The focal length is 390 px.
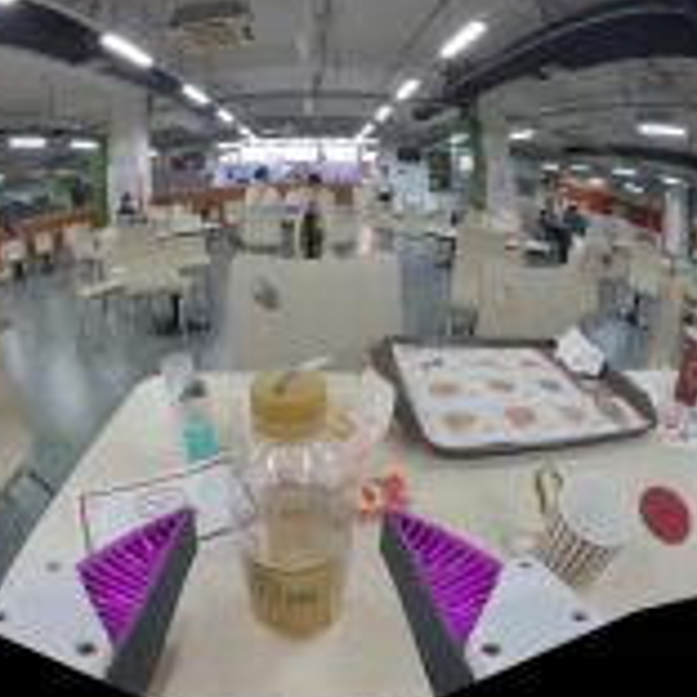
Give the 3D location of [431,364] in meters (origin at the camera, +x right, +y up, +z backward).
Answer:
(0.124, -0.022, -0.573)

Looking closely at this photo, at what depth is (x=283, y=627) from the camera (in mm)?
183

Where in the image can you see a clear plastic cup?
(297, 533)

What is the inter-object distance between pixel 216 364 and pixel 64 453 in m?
1.105

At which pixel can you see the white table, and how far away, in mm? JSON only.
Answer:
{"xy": [203, 663], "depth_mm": 171}

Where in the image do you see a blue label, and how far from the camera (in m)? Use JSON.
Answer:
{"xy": [198, 444], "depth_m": 0.353}

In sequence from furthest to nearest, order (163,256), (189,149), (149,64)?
1. (189,149)
2. (149,64)
3. (163,256)

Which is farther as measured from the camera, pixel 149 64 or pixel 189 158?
pixel 189 158

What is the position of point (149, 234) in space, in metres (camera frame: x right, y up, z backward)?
(-1.052, 0.636, -1.853)

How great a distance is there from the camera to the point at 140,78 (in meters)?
3.561

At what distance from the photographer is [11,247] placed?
4.277m

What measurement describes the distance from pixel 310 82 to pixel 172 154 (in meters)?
3.038

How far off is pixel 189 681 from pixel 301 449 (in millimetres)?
178

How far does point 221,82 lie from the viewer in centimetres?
515.7

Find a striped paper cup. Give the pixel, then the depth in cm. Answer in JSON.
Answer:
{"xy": [574, 538], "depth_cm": 21.5}

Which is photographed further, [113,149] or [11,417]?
[113,149]

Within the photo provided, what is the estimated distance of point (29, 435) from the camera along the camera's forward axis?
65.8 cm

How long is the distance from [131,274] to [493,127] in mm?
6365

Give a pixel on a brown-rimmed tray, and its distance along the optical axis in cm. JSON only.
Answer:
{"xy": [507, 399], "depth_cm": 48.0}

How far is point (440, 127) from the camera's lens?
280.23 inches

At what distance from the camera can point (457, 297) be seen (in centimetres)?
180.1

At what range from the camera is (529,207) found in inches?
233.09
